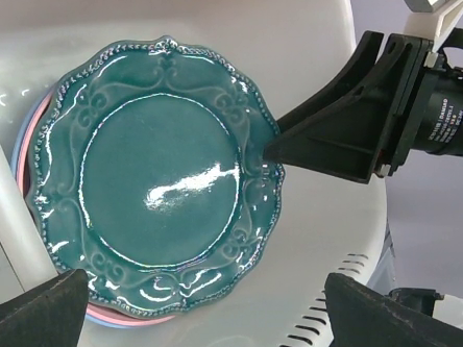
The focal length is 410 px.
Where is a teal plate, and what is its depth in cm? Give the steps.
Pixel: (152, 196)
Edges: (100, 303), (210, 50)
Size in pixels = √((210 - 100)² + (303 - 50)²) = 276 px
True size ≈ 19.6 cm
Depth = focal length × true size / size in pixels = 410 × 19.6 / 276 = 29.1 cm
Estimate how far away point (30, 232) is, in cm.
14.0
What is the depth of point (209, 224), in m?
0.335
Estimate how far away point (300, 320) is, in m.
0.293
